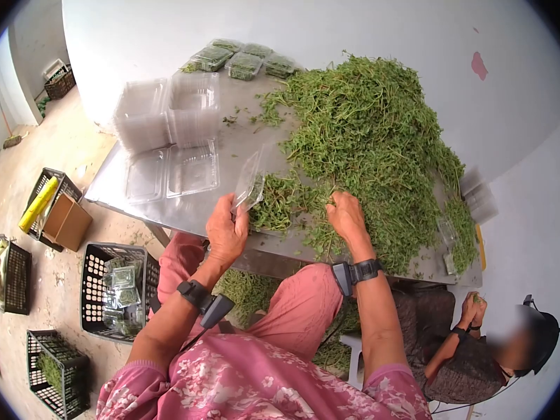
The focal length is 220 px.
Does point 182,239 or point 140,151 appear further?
point 182,239

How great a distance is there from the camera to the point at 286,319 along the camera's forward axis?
413mm

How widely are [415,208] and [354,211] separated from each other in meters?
0.285

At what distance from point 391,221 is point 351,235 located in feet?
0.740

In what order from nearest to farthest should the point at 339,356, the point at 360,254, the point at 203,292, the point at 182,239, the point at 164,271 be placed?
the point at 203,292 < the point at 360,254 < the point at 164,271 < the point at 182,239 < the point at 339,356

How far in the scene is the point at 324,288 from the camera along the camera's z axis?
403 mm

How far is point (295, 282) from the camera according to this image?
1.464 feet

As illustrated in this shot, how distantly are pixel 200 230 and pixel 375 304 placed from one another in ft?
1.215

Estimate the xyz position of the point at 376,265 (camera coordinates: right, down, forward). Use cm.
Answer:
(17.7, 10.1, 35.9)

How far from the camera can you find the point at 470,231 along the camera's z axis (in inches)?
26.03

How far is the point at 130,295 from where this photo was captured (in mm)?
817

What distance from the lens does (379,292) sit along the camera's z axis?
34.9 cm

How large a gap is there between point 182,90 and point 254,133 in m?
0.226

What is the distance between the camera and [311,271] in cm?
43.3

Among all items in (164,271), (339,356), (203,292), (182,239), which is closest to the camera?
(203,292)

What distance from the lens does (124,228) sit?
1.057m

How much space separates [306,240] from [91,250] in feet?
3.490

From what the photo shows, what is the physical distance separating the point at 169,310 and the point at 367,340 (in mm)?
354

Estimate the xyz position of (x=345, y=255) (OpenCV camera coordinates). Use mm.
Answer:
(148, 102, 467)

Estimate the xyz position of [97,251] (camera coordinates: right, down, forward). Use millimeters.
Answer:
(-975, 213, 824)

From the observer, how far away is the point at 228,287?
109.2cm

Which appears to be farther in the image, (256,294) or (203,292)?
(256,294)

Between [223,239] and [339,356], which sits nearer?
[223,239]
